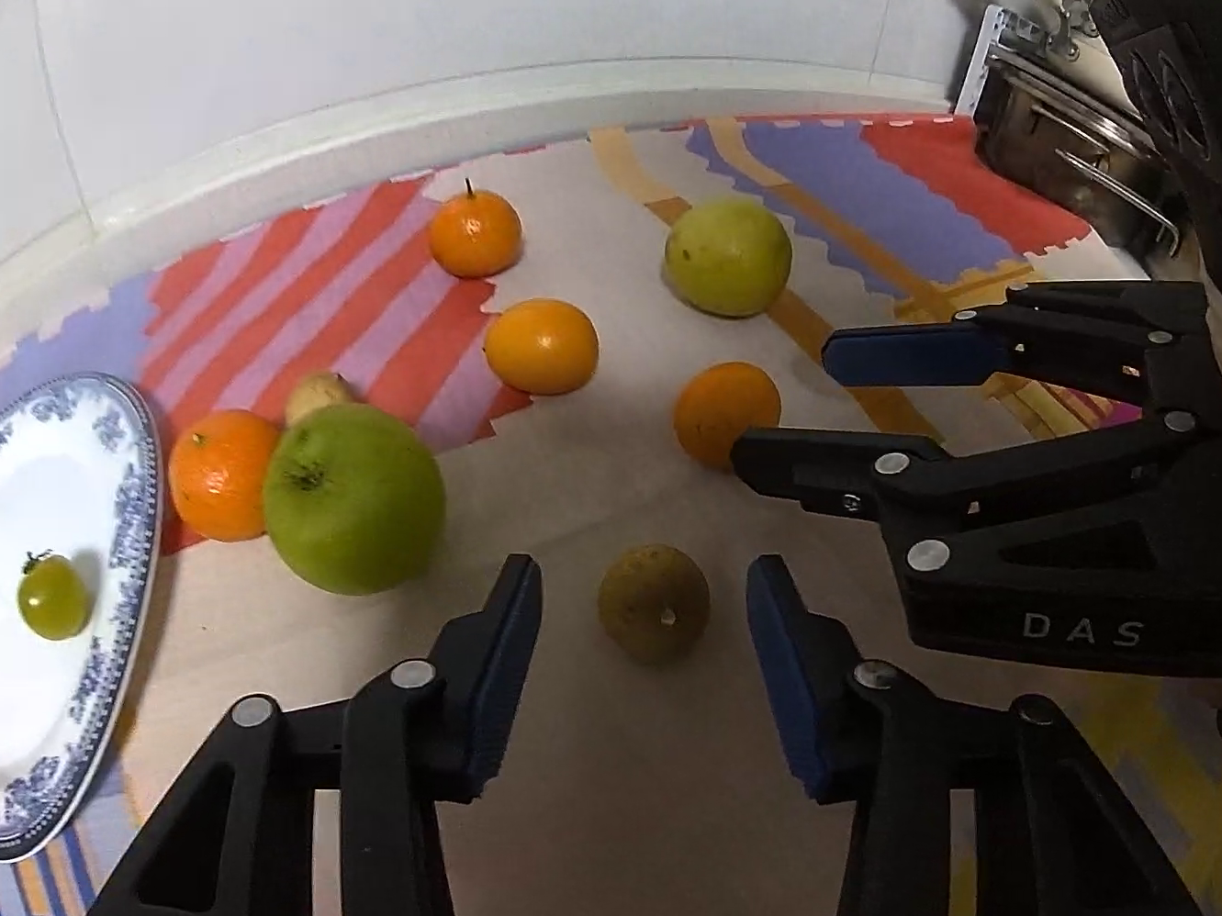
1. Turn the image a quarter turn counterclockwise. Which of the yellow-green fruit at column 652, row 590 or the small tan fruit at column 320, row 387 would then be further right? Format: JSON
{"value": "the yellow-green fruit"}
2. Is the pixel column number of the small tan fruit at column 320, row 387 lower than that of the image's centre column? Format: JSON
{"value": "yes"}
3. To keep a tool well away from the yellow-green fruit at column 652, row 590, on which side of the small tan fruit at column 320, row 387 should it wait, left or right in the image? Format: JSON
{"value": "left"}
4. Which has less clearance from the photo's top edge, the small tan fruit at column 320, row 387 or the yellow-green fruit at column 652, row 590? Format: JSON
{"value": "the small tan fruit"}
